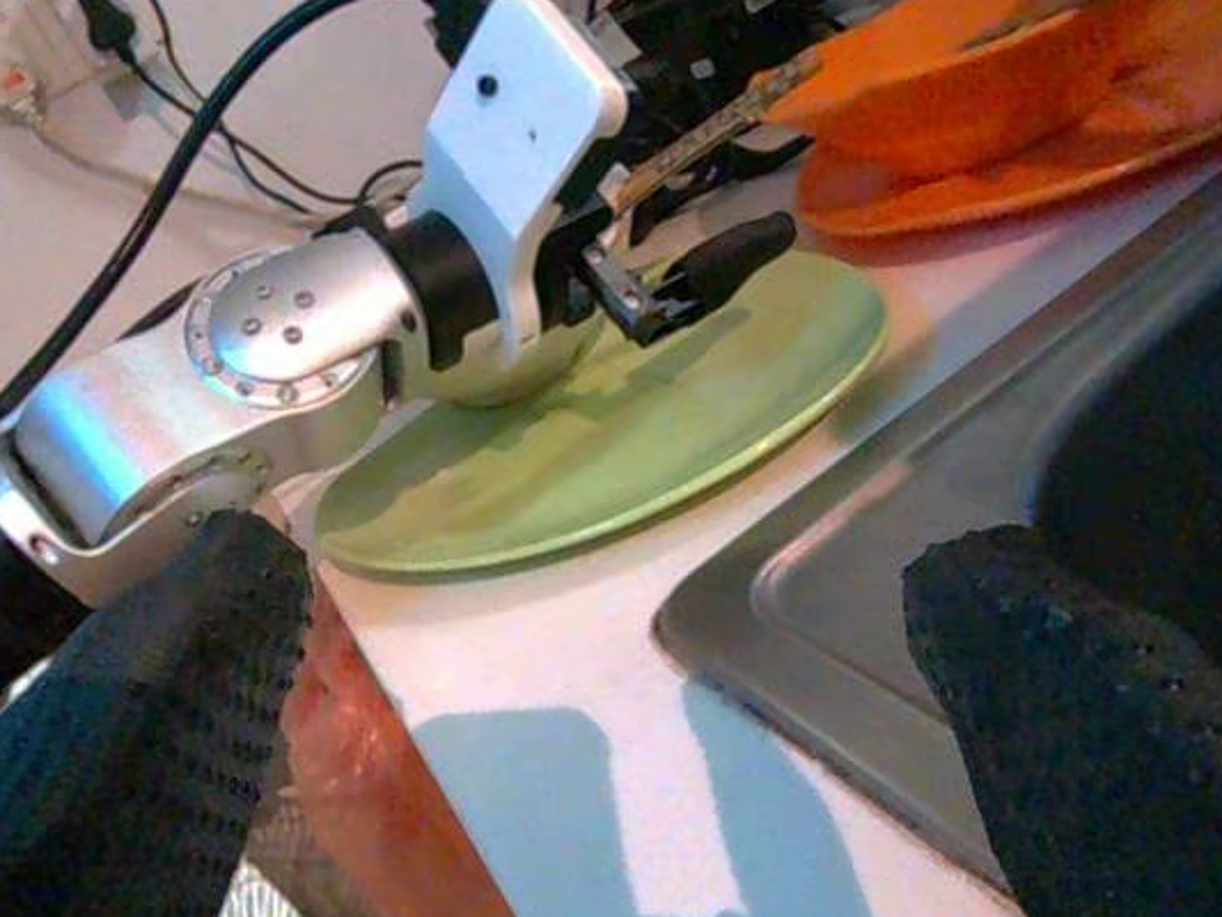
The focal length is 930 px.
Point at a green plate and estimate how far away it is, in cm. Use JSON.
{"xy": [526, 480], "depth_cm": 34.4}
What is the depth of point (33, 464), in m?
0.239
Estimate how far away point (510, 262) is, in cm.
26.5
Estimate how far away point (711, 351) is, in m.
0.350
